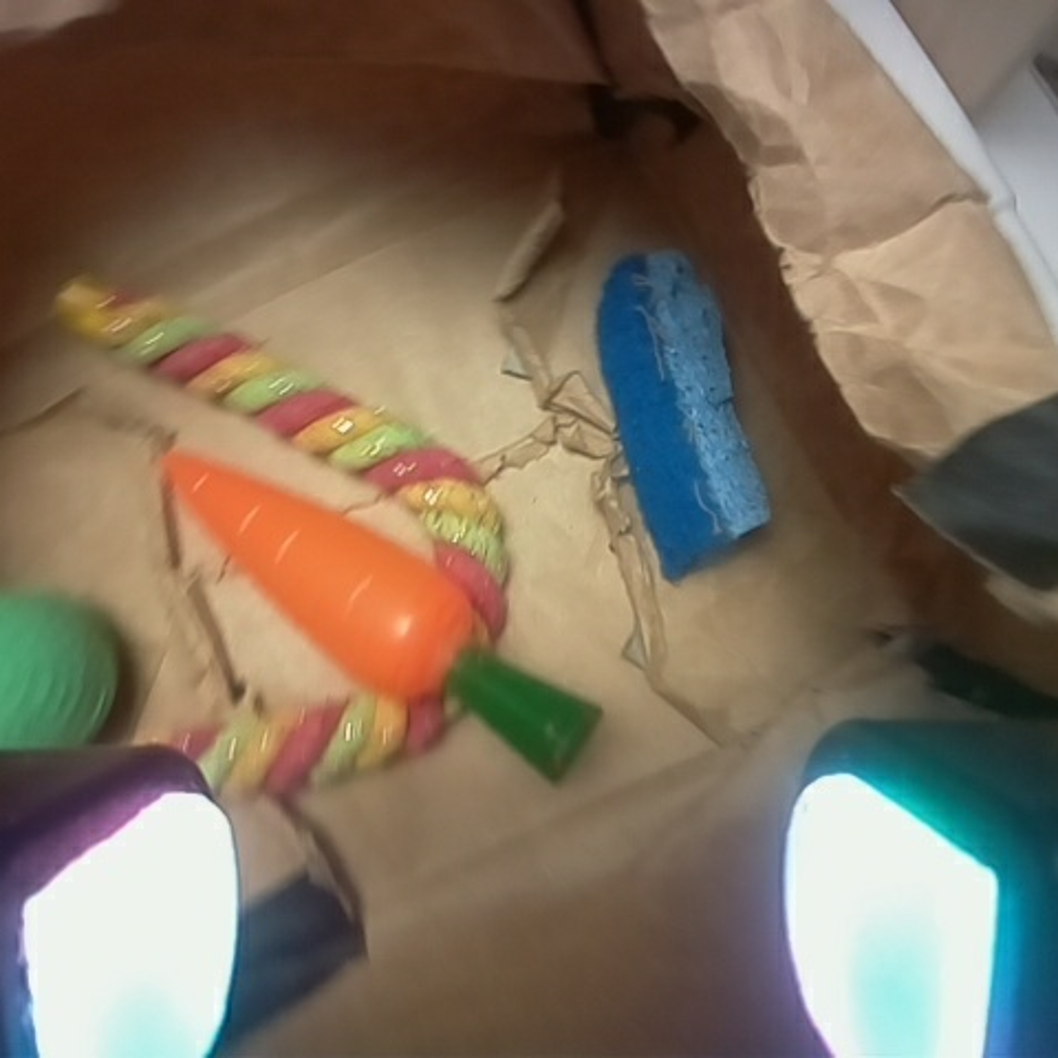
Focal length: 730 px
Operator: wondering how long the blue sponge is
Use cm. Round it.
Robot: 7 cm
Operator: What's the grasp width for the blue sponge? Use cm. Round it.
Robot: 3 cm
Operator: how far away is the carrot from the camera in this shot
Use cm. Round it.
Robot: 17 cm
